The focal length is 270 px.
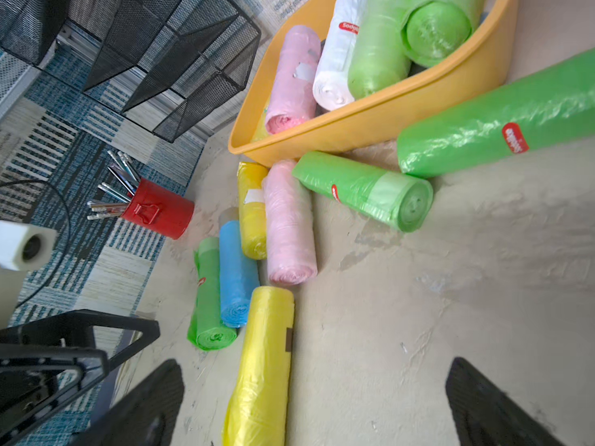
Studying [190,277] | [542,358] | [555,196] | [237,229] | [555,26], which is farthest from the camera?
[190,277]

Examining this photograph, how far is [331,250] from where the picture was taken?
0.948 ft

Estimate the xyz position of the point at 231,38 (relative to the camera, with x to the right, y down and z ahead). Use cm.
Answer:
(-12.3, -32.2, 51.7)

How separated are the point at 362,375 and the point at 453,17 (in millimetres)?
247

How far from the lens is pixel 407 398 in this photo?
0.595ft

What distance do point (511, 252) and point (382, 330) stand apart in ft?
0.342

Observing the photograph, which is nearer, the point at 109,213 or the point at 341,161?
the point at 341,161

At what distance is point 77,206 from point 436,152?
75.1 centimetres

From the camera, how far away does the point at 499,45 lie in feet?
0.575

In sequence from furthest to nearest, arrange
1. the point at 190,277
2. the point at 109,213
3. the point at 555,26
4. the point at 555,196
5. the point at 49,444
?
the point at 49,444, the point at 109,213, the point at 190,277, the point at 555,26, the point at 555,196

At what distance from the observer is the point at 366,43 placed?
22.4 cm

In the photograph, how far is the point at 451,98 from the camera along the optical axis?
7.76 inches

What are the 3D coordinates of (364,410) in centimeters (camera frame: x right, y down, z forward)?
(5.0, 12.9, 19.8)

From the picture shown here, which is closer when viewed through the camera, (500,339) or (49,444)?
(500,339)

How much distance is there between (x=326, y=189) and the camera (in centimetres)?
27.8

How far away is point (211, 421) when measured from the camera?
314 millimetres

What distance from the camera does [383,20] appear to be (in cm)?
21.9

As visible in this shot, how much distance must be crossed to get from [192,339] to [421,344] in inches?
10.27

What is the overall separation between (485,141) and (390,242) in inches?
4.01

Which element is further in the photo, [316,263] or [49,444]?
[49,444]

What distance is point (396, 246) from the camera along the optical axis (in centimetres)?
23.3

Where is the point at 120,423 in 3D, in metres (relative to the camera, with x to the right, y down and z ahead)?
(-0.043, 0.046, 0.070)

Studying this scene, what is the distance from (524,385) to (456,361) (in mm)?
97
